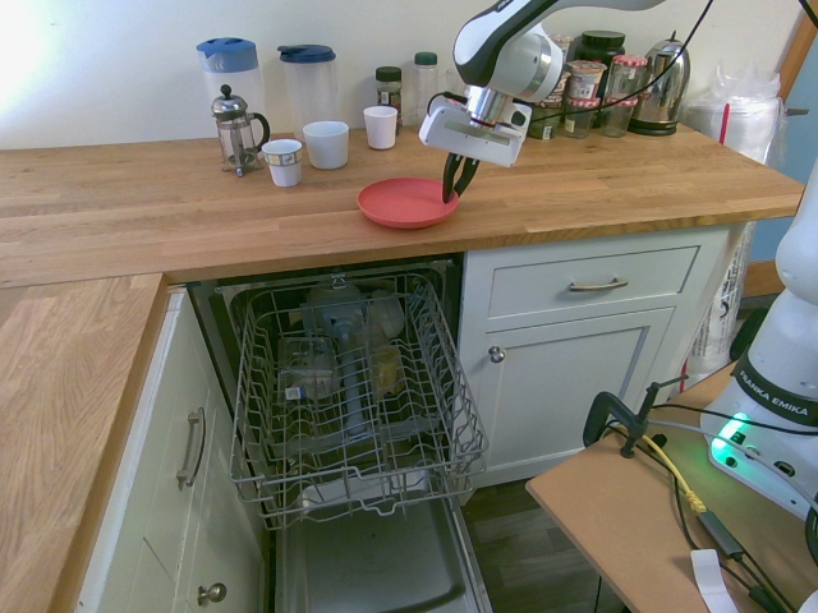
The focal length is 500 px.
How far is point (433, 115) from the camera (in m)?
0.874
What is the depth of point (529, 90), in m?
0.781
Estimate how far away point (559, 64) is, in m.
0.769
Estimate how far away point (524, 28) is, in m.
0.675
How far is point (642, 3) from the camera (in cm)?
61.2
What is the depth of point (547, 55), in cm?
75.7
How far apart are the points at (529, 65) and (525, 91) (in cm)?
4.1
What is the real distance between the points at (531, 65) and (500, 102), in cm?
11.9
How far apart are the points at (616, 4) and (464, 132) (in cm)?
33.2
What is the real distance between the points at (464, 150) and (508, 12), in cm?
27.3
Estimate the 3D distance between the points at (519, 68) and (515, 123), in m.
0.166
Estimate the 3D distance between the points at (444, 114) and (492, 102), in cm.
8.5
